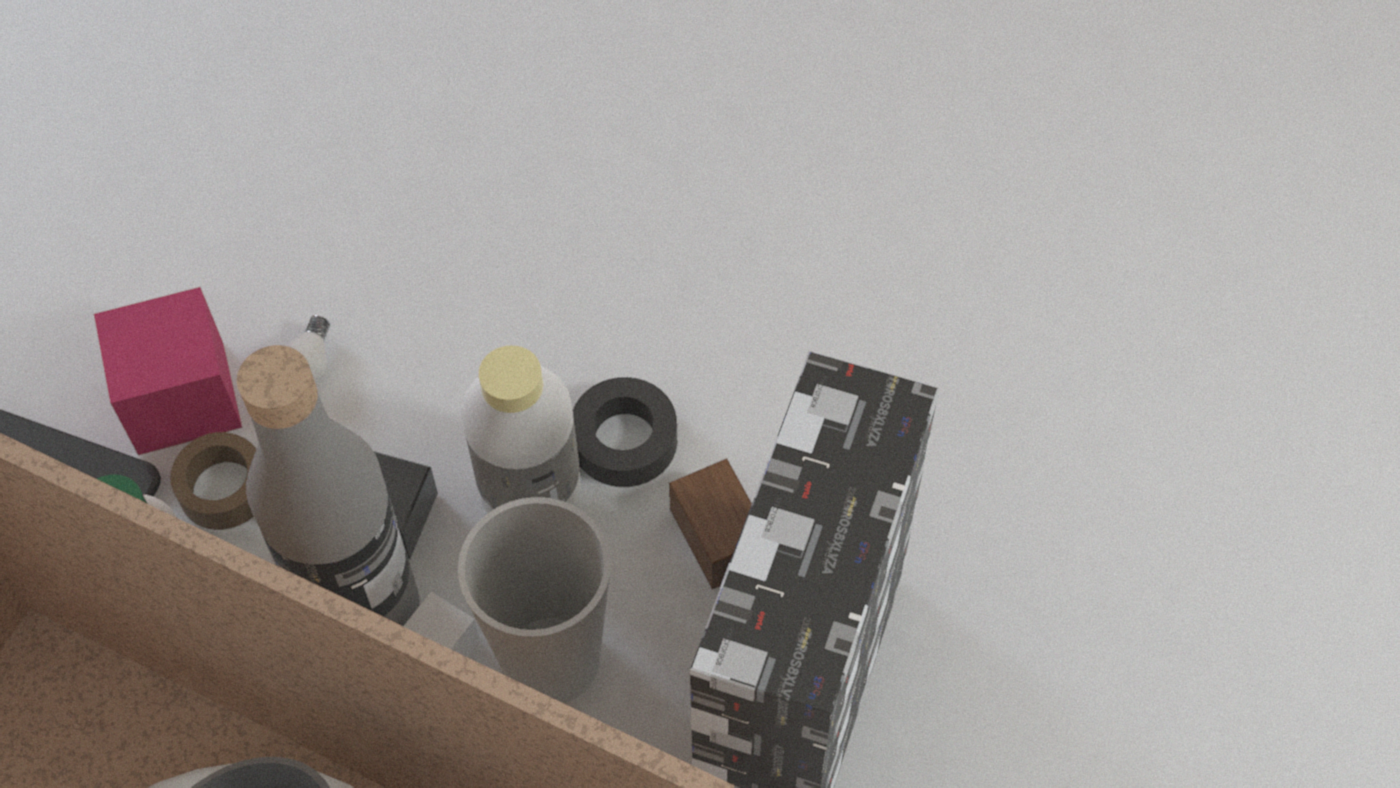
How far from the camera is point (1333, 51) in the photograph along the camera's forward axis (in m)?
1.18

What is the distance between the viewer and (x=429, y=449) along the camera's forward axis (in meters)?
1.05

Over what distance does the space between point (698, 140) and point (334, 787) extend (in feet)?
1.48

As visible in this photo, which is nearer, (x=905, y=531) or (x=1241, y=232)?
(x=905, y=531)

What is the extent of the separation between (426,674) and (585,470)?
0.940ft

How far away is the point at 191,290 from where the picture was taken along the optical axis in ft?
3.39

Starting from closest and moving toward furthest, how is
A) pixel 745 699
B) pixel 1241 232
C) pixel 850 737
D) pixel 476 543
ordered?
pixel 745 699 < pixel 476 543 < pixel 850 737 < pixel 1241 232

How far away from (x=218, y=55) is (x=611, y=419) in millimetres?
349

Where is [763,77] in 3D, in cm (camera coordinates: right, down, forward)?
(3.8, -18.8, 117.3)

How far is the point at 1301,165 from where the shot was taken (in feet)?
3.74

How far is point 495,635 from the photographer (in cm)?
89.0

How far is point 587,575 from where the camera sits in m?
0.94

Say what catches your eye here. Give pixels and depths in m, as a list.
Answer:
- block [167, 370]: 1.008 m

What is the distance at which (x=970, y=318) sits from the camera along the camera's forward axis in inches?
42.84

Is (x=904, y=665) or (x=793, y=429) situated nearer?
(x=793, y=429)

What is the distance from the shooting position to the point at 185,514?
1.03 meters

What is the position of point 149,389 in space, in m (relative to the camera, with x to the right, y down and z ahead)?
(-0.280, -0.002, 1.003)

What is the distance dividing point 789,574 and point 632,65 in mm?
475
